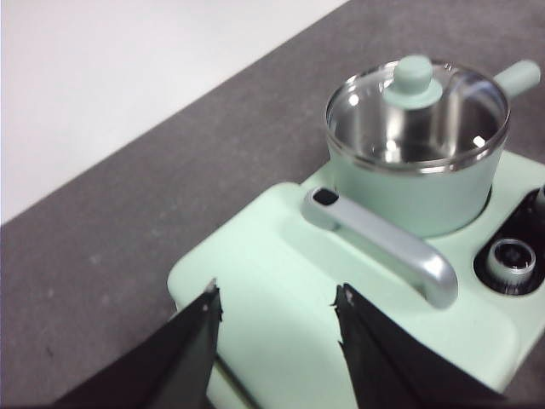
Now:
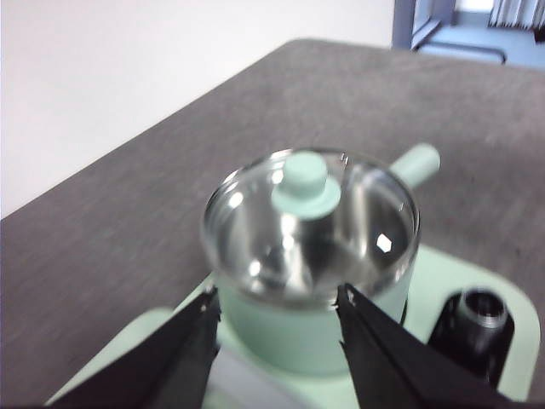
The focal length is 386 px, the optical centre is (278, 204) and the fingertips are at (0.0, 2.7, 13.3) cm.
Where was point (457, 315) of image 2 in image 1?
[535, 204]
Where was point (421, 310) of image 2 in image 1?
[502, 200]
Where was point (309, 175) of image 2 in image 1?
[417, 71]
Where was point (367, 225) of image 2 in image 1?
[458, 130]
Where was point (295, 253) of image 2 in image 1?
[395, 155]
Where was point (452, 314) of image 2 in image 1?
[531, 204]
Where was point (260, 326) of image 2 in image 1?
[368, 189]
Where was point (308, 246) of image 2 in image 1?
[407, 150]
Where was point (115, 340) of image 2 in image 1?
[253, 203]
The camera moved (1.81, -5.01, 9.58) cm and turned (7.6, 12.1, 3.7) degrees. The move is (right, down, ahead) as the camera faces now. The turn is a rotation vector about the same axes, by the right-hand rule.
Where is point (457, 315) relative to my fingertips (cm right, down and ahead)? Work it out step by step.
In image 1: (535, 204)
Lens distortion: small
With the camera's turn undone = (535, 204) rotated by (-7.6, -12.1, -3.7) degrees = (433, 240)
Shift in y = 240 − 315 = -75 px
Pixels from centre = 240 − 204 = 36 px
Depth = (focal length × move down − pixels from centre × move ahead) / shift = (386 × (-5.01) − 36 × 9.58) / (-75) = (-1933.86 − 344.88) / (-75) = -2278.74 / (-75) = 30.4 cm
Right of the camera = (x − centre x) × depth / focal length = (457 − 278) × 30.4 / 386 = 14.1 cm
Down from the camera = (y − centre y) × depth / focal length = (315 − 204) × 30.4 / 386 = 8.7 cm
From the fingertips = (right, down, depth) − fingertips = (14.1, 8.7, 30.4) − (0.0, 2.7, 13.3) = (14.1, 6.0, 17.1) cm
If I closed now, would that point be between the fingertips? no
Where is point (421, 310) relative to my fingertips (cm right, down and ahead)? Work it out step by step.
In image 1: (502, 200)
Lens distortion: small
With the camera's turn undone = (502, 200) rotated by (-7.6, -12.1, -3.7) degrees = (405, 239)
Shift in y = 239 − 310 = -71 px
Pixels from centre = 239 − 204 = 35 px
Depth = (focal length × move down − pixels from centre × move ahead) / shift = (386 × (-5.01) − 35 × 9.58) / (-71) = (-1933.86 − 335.3) / (-71) = -2269.16 / (-71) = 32.0 cm
Right of the camera ≈ 11.7 cm
Down from the camera ≈ 8.8 cm
From the fingertips = (right, down, depth) − fingertips = (11.7, 8.8, 32.0) − (0.0, 2.7, 13.3) = (11.7, 6.1, 18.7) cm
If I closed now, would that point be between the fingertips? no
